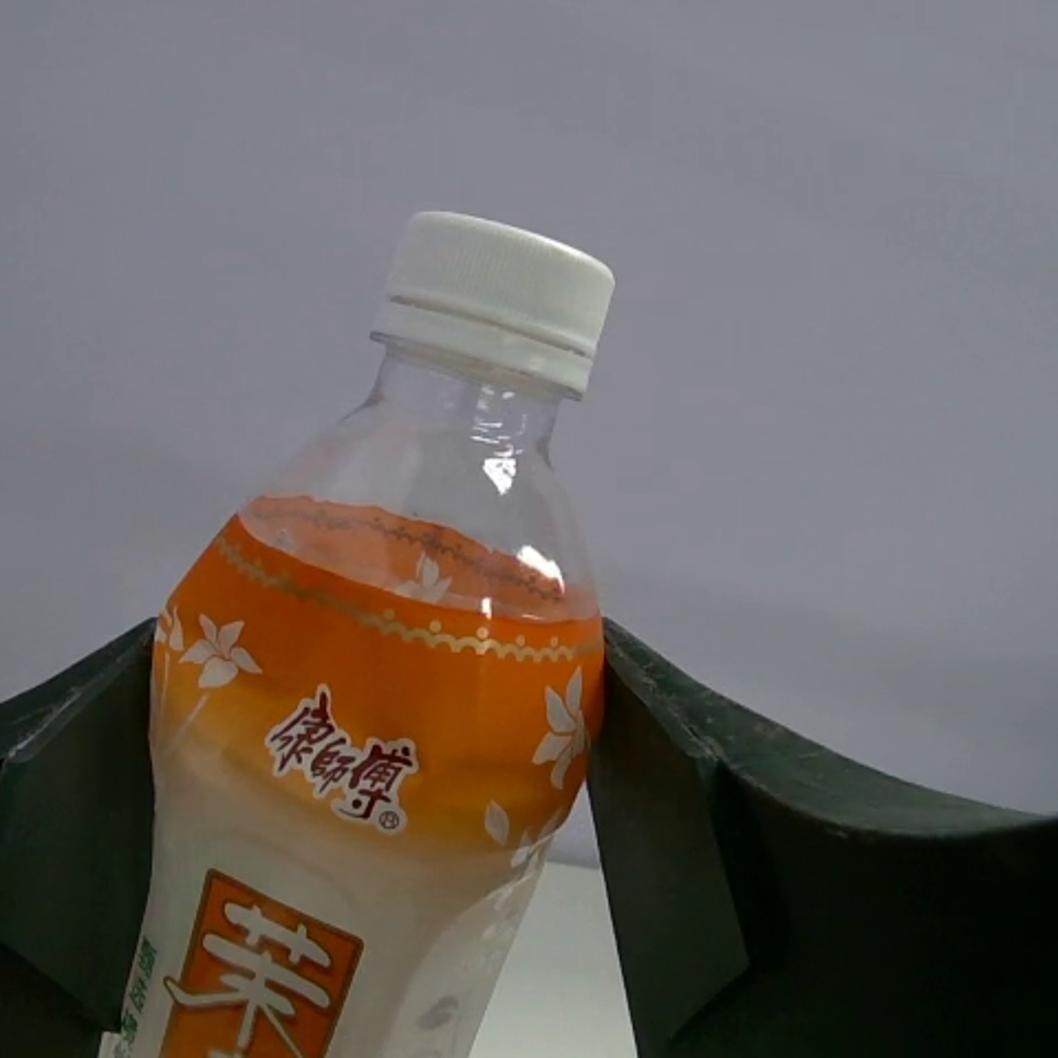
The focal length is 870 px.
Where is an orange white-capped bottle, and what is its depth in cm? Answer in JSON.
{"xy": [378, 666], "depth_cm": 9.6}
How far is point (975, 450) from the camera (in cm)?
62.1
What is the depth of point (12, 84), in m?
0.465
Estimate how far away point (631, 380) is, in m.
0.576
